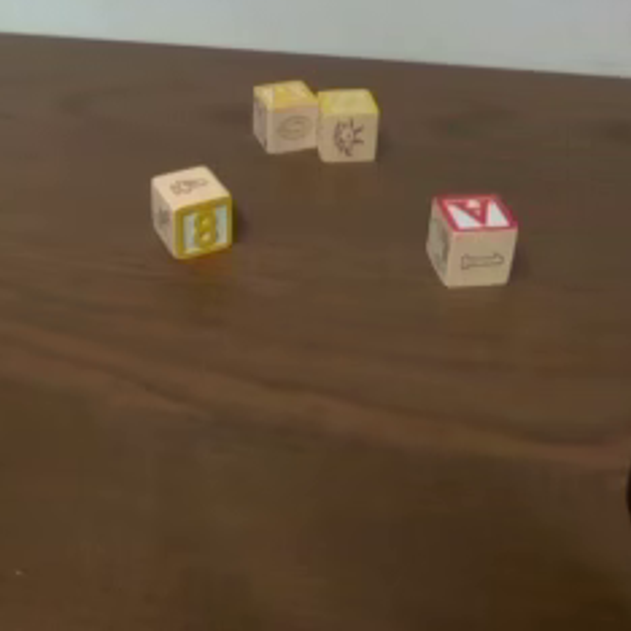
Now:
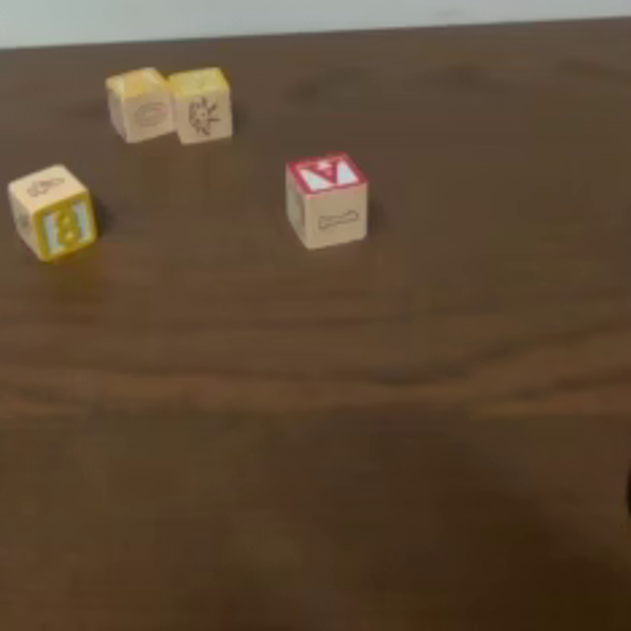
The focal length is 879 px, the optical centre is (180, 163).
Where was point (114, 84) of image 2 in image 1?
[261, 93]
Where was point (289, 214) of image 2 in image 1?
[430, 248]
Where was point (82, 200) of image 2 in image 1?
[223, 205]
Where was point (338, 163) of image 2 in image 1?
[488, 203]
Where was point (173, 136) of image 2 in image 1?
[314, 152]
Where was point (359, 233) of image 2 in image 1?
[502, 278]
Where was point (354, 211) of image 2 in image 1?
[500, 255]
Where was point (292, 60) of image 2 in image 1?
[441, 91]
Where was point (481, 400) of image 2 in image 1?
[621, 472]
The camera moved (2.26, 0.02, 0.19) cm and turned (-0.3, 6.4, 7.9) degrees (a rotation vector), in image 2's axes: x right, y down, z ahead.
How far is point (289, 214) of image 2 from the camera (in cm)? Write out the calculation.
Same point in image 1: (430, 248)
Lens distortion: small
Without the rotation = (430, 248) rotated by (0.3, -6.4, -7.9) degrees = (336, 214)
Parallax in x = 336 - 289 = 47 px
Pixels from centre = 336 - 180 = 156 px
Depth = (focal length × move right - pixels from centre × move ahead) / parallax = (879 × 2.26 - 156 × 0.19) / 47 = (1986.54 - 29.64) / 47 = 1956.9 / 47 = 41.6 cm
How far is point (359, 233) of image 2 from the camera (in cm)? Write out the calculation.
Same point in image 1: (502, 278)
Lens distortion: small
Without the rotation = (502, 278) rotated by (0.3, -6.4, -7.9) degrees = (407, 232)
Parallax in x = 407 - 359 = 48 px
Pixels from centre = 407 - 180 = 227 px
Depth = (focal length × move right - pixels from centre × move ahead) / parallax = (879 × 2.26 - 227 × 0.19) / 48 = (1986.54 - 43.13) / 48 = 1943.41 / 48 = 40.5 cm
